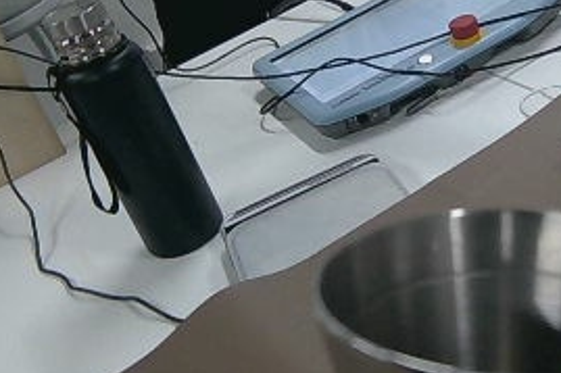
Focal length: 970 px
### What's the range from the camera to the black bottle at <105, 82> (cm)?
75.5 centimeters.

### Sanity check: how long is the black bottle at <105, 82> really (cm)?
23.0 centimeters.

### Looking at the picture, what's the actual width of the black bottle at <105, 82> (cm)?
6.7 centimeters.

